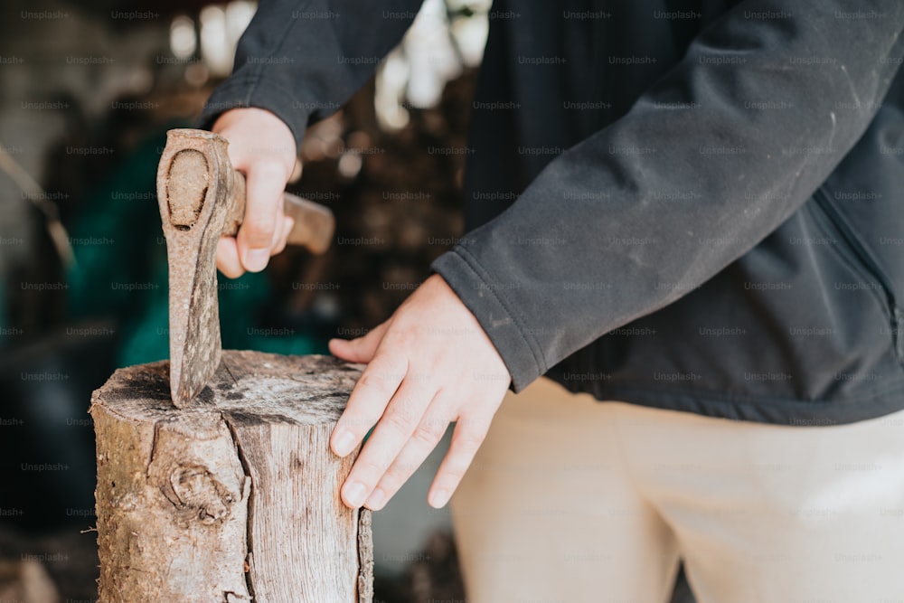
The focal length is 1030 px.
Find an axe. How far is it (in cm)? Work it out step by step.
Position in the image: (195, 240)
Endpoints: (184, 405), (222, 139)
Apparent span = sqrt((222 - 184)^2 + (405 - 139)^2) = 269 px
True span ≈ 16.5 cm
Depth = focal length * true span / apparent span = 1030 * 16.5 / 269 = 63.2 cm
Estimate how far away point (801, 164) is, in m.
0.633
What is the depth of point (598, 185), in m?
0.630
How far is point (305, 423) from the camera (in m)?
0.628
